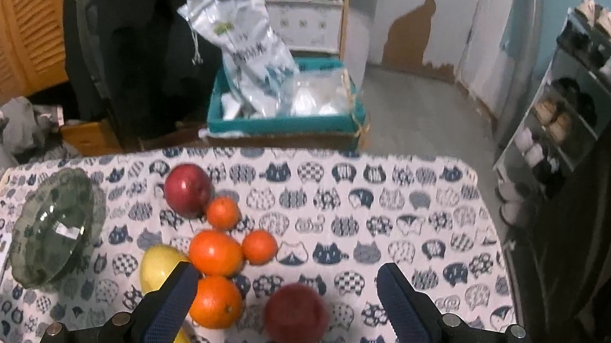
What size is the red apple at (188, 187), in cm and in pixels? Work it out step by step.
Real size ~ 6.8 cm
Edges: (175, 211), (200, 167)
Size in the image = sqrt((200 - 175)**2 + (211 - 167)**2) = 51 px
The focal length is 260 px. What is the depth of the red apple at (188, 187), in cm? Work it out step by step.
Distance = focal length * real size / size in the image = 260 * 6.8 / 51 = 34.7 cm
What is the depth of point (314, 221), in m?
0.37
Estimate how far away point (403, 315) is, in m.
0.08
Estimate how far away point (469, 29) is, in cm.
111.6
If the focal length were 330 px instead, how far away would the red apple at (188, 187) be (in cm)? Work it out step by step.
Distance = focal length * real size / size in the image = 330 * 6.8 / 51 = 44.0 cm
